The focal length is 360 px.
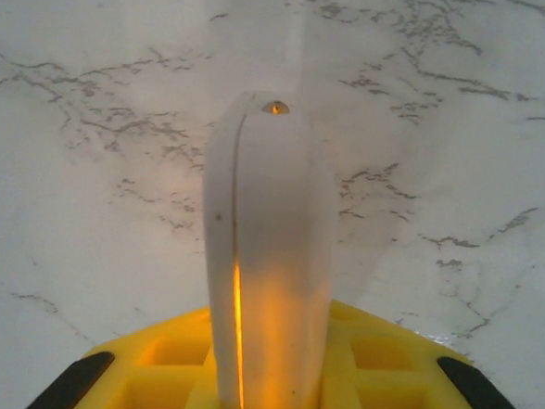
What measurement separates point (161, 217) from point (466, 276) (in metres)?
0.095

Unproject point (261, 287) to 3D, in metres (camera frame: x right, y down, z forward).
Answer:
(-0.002, 0.012, 0.052)

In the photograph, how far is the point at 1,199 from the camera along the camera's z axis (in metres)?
0.122

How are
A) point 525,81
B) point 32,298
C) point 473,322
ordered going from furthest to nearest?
point 32,298
point 473,322
point 525,81

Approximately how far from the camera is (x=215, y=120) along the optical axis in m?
0.104

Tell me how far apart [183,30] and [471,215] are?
0.311 ft

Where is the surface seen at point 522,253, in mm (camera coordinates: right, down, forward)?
(71, 14, 102)

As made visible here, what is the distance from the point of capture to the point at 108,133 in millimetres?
110

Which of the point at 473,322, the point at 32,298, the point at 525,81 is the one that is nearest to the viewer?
the point at 525,81

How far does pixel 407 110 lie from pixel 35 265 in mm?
132

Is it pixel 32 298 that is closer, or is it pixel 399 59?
pixel 399 59

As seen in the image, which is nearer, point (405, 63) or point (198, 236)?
point (405, 63)

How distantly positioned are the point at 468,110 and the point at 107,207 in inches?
4.32

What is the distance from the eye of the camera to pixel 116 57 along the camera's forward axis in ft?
0.338

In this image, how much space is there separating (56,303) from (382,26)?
140mm

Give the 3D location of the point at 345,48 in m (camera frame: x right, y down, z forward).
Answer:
(0.019, -0.041, 0.094)

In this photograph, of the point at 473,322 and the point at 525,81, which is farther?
the point at 473,322

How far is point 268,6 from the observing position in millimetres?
94

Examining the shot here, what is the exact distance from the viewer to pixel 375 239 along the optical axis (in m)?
0.107

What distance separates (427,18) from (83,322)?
14.6 cm

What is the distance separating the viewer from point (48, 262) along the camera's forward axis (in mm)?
126

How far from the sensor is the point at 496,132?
95 mm

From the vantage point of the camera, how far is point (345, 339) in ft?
0.233
